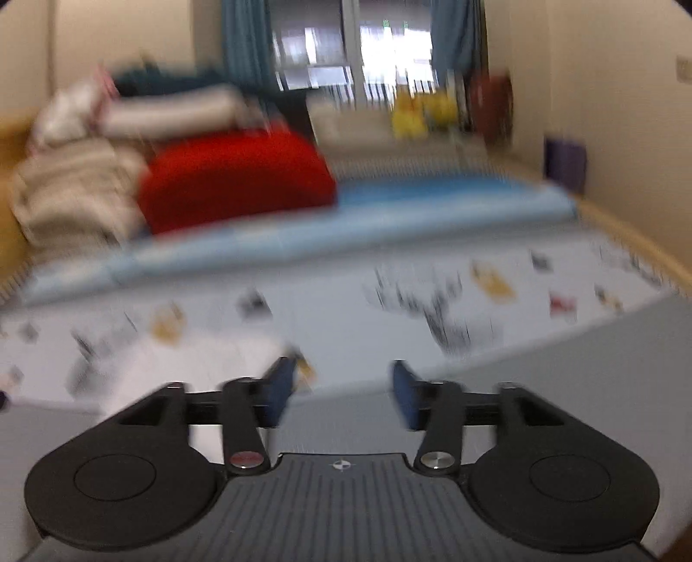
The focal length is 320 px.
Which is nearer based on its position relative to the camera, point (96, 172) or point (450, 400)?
point (450, 400)

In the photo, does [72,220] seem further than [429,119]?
No

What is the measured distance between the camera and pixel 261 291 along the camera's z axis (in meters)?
0.608

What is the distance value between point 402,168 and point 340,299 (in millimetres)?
953

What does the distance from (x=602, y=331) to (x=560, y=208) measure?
1.930 ft

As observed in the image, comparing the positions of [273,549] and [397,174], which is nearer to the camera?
[273,549]

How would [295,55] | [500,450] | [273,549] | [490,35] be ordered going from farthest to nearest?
[295,55] → [490,35] → [500,450] → [273,549]

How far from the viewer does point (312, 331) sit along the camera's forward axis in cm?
49.8

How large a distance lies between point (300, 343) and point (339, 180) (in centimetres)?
88.3

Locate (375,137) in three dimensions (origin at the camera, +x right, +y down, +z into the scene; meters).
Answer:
(0.148, -0.683, 1.325)

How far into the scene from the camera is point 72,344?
472mm

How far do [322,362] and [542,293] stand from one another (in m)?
0.435

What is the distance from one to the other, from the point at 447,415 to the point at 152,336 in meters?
0.560

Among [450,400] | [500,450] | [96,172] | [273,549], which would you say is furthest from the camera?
[96,172]

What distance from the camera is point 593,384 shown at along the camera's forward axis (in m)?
0.342

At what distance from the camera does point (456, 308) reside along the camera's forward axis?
1.717ft

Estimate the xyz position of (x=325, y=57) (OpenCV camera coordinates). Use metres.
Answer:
(-0.110, -1.587, 1.789)

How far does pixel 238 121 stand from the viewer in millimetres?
834

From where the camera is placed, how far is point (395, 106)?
1.407 metres

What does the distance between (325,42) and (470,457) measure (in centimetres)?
237.7

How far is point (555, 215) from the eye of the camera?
838 millimetres

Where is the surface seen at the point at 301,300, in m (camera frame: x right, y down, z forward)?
(-0.072, 0.018, 0.572)

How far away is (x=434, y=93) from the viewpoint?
1308mm
